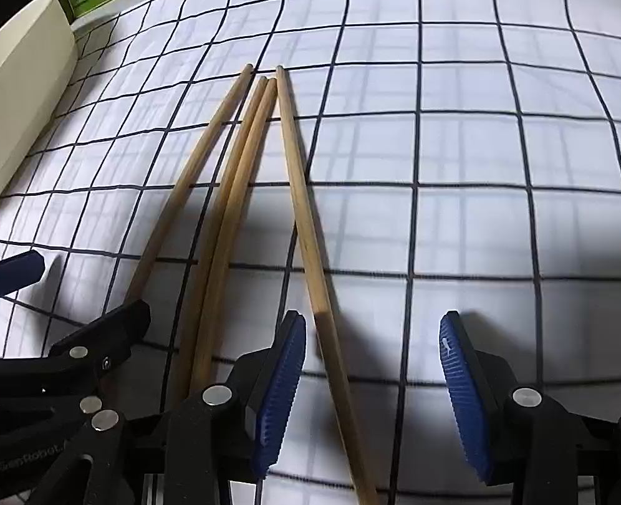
Operator: Find the real distance, not the image one, between pixel x=320, y=60 and pixel x=460, y=55. (Unit: mm)
Robot: 77 mm.
Operator: Work out how far pixel x=460, y=55 is from the camera's viewpoint. (Unit: mm)
Robot: 171 mm.
Operator: Depth reading at pixel x=320, y=60 (mm)?
Robot: 195 mm.
Operator: Along the optical axis, what's the offset from pixel x=446, y=116 to pixel x=226, y=58 (mm)?
Robot: 62 mm.
Operator: Farther one, pixel x=138, y=187 or pixel x=562, y=278?
Robot: Pixel x=138, y=187.
Operator: Give me the range from the camera to pixel x=174, y=328. (Unit: mm)
Robot: 154 mm.
